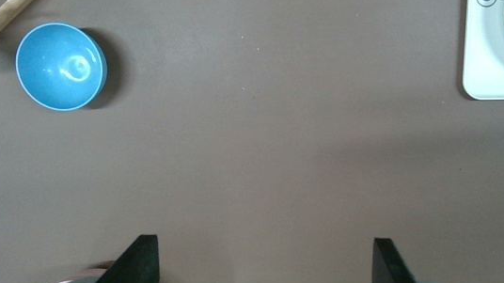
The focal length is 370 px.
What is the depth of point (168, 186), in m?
0.65
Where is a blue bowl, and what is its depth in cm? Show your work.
Position in the image: (59, 63)
Edges: (30, 96), (89, 37)
Apparent size = sqrt((89 - 30)**2 + (96 - 37)**2) = 83 px
Actual size ~ 13.4 cm
Depth = focal length * actual size / apparent size = 370 * 13.4 / 83 = 59.7 cm
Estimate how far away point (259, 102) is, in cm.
62.5
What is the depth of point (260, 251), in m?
0.67
